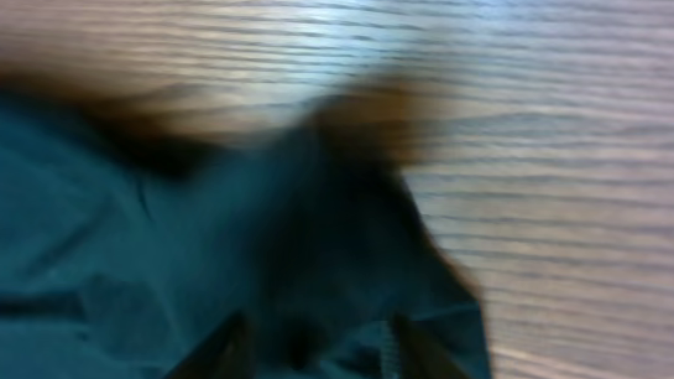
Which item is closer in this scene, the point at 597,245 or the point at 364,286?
the point at 597,245

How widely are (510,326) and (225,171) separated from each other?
0.541ft

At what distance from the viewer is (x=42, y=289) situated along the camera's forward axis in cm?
26.8

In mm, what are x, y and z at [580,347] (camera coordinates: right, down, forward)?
(119, 77, 202)

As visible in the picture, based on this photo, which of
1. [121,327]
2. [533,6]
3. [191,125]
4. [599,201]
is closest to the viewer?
[533,6]

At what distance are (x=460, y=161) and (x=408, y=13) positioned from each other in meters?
0.067

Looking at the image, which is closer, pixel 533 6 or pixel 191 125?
pixel 533 6

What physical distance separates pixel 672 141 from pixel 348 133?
0.130 meters

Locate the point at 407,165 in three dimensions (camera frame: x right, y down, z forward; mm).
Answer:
(32, -11, 187)

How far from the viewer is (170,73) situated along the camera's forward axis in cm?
19.3

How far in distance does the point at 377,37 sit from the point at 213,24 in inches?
3.00

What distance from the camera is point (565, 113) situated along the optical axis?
16.8 centimetres

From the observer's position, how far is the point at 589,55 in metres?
0.159

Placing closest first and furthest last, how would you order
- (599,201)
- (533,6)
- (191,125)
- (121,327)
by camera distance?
(533,6) < (599,201) < (191,125) < (121,327)

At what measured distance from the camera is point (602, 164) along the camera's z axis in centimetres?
17.2

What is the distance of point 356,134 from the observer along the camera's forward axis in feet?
0.612

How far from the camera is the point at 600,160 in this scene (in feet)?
0.563

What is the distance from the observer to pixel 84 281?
0.257 meters

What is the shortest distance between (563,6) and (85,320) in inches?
12.74

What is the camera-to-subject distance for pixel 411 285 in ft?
0.679

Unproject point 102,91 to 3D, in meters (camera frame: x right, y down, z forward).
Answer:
(-0.124, -0.052, 0.203)

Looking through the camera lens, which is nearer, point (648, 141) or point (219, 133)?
point (648, 141)

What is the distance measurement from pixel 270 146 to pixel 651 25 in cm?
16.1
